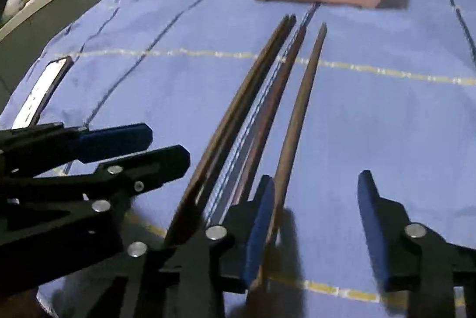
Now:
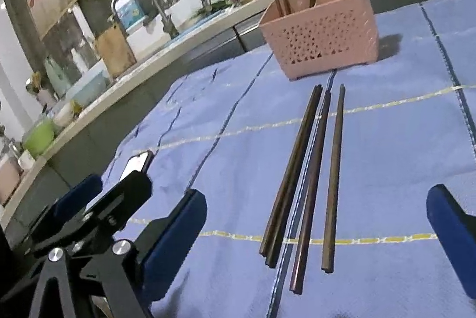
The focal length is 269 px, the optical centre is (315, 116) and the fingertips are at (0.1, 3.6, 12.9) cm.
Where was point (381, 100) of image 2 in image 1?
[376, 62]
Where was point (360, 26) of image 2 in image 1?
out of view
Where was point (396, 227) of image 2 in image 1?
[366, 272]
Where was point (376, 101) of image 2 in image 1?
[369, 62]
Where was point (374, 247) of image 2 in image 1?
[330, 299]
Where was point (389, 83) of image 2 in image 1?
[389, 43]
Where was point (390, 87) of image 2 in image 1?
[390, 48]
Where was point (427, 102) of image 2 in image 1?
[440, 87]
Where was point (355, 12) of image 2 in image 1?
out of view
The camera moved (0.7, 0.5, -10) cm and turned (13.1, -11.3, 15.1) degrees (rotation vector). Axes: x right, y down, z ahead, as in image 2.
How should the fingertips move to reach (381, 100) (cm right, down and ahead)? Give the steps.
In image 1: (376, 62)
Lens distortion: small
With the camera's turn undone = (376, 62) rotated by (-13.1, 11.3, -15.1) degrees = (423, 101)
Parallax in x = 423 - 381 = 42 px
Pixels from centre = 423 - 315 = 108 px
Depth = (focal length * move right - pixels from centre * move ahead) / parallax = (269 * 0.7 - 108 * (-10)) / 42 = (188.3 - (-1080)) / 42 = 1268.3 / 42 = 30.2 cm
Right of the camera ~ 7.7 cm
Down from the camera ~ -1.8 cm
Offset = (right, down, depth) - fingertips = (7.7, -1.8, 30.2) - (0.1, 3.6, 12.9) = (7.6, -5.4, 17.3) cm
Between the fingers? no
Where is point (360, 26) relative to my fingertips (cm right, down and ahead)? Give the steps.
In image 1: out of view, so can't triangulate
Estimated depth ~ 34.1 cm
Right of the camera ~ 6.0 cm
Down from the camera ~ -11.9 cm
Offset = (right, down, depth) - fingertips = (6.0, -11.9, 34.1) - (0.1, 3.6, 12.9) = (5.9, -15.5, 21.2) cm
Between the fingers? no
